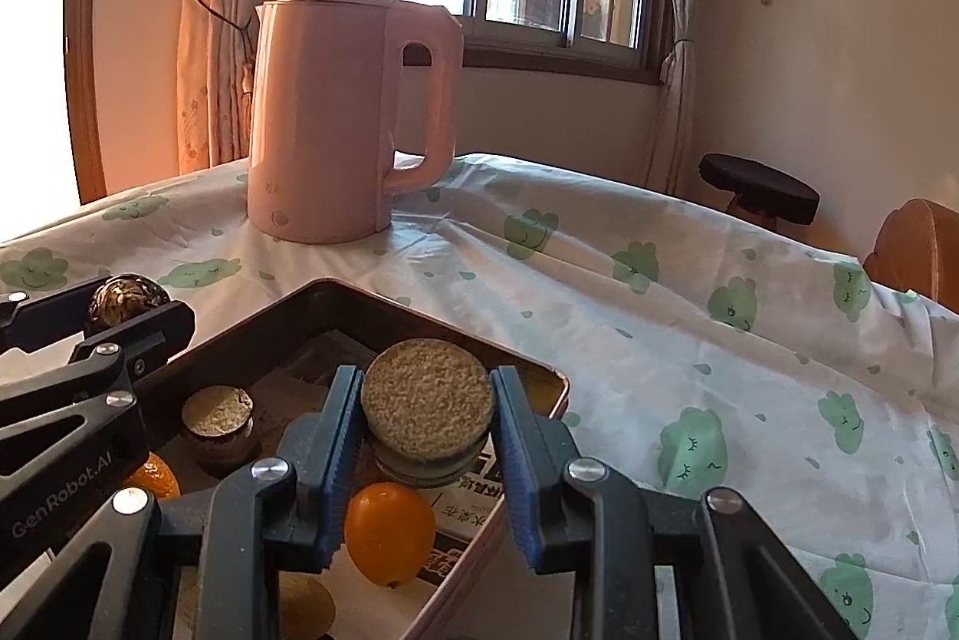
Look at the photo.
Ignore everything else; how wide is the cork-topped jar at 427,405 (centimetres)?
approx. 2.9 cm

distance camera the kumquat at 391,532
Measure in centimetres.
approx. 14.3 cm

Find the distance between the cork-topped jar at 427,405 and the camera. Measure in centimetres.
approx. 10.3 cm

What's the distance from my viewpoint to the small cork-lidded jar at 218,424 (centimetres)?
approx. 17.6 cm

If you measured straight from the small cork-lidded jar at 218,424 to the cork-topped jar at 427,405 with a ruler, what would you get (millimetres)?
approx. 119 mm

